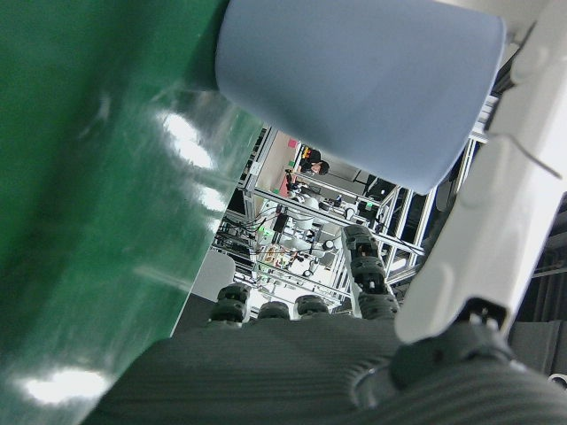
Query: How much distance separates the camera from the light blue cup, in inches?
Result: 5.4 in
